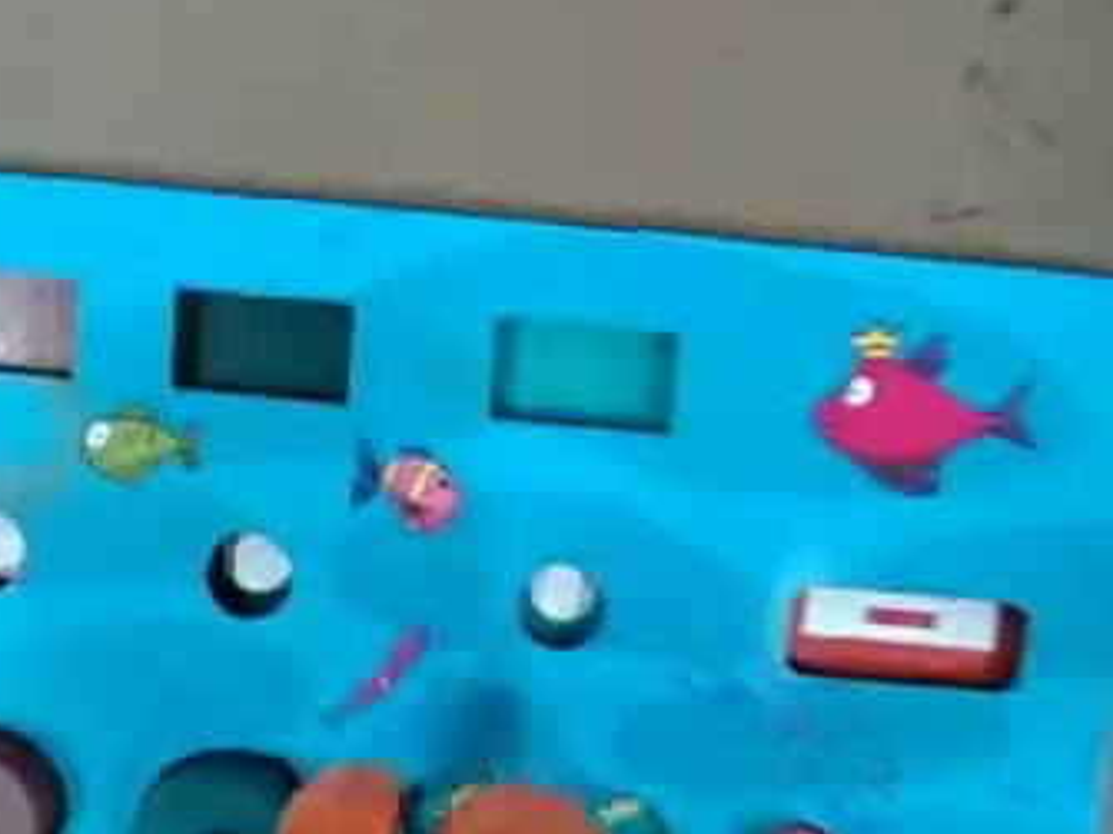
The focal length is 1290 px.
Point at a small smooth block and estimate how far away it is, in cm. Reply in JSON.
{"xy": [868, 636], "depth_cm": 18.5}
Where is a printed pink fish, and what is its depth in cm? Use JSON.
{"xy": [888, 420], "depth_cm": 18.1}
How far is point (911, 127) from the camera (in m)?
0.177
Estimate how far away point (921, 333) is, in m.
0.179
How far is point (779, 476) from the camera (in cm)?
18.3
